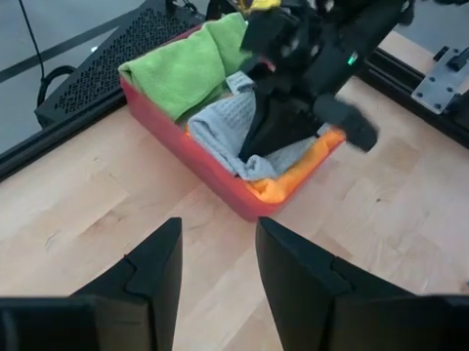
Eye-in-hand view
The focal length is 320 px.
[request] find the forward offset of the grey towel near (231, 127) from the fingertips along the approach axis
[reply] 247mm along the approach axis.
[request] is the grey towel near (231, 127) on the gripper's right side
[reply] Yes
